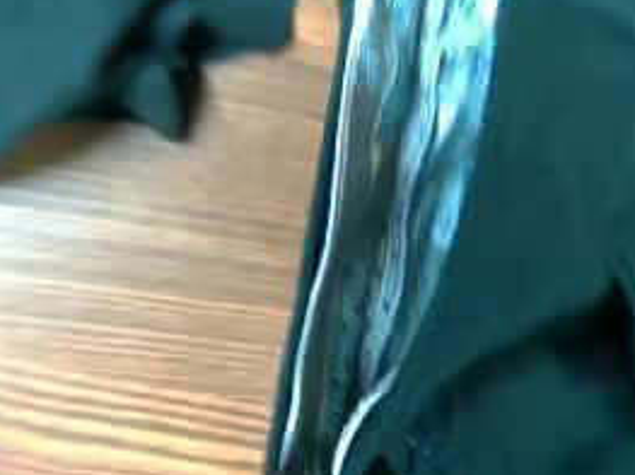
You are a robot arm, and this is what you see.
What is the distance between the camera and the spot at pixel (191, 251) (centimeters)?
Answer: 26.0
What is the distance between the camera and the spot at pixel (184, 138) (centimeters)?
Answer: 25.5
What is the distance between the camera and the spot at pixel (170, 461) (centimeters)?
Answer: 26.9
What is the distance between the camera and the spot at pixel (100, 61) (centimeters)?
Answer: 21.5
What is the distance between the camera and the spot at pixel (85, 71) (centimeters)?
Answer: 21.4
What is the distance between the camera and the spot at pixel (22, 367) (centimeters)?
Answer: 25.8
